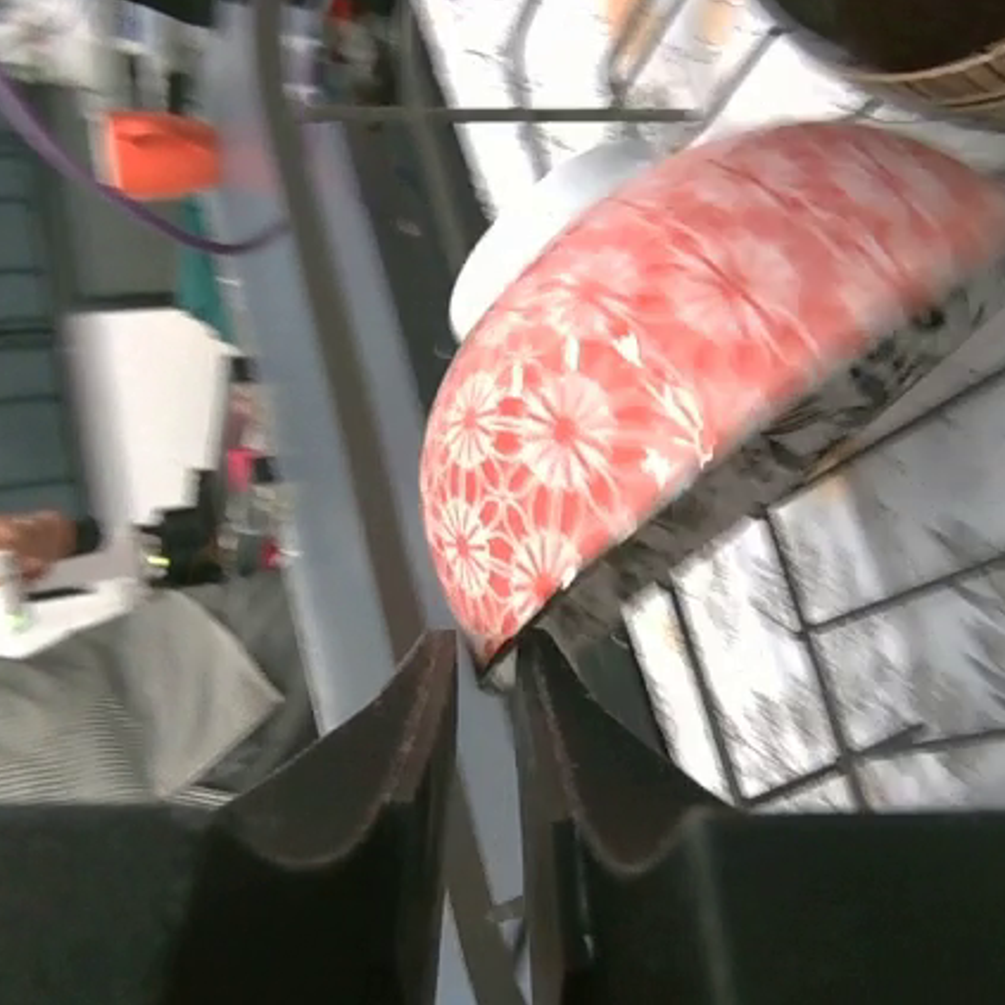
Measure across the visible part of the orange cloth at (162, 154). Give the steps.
Real size ≈ 7.8 cm
Edge pixels: (162, 112), (162, 198)
Size in the image = 198 - 112 = 86 px
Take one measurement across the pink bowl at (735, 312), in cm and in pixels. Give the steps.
Real size ≈ 9.2 cm
Edge pixels: (437, 570), (923, 147)
Size in the image = √((923 - 437)² + (570 - 147)²) = 644 px
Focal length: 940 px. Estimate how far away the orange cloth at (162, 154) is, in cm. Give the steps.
Distance from the camera = focal length × real size / size in the image = 940 × 7.8 / 86 = 85.3 cm
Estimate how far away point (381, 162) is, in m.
0.495
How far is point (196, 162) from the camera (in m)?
0.895
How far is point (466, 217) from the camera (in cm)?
40.7
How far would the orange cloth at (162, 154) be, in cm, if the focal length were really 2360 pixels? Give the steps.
Distance from the camera = focal length × real size / size in the image = 2360 × 7.8 / 86 = 214.0 cm
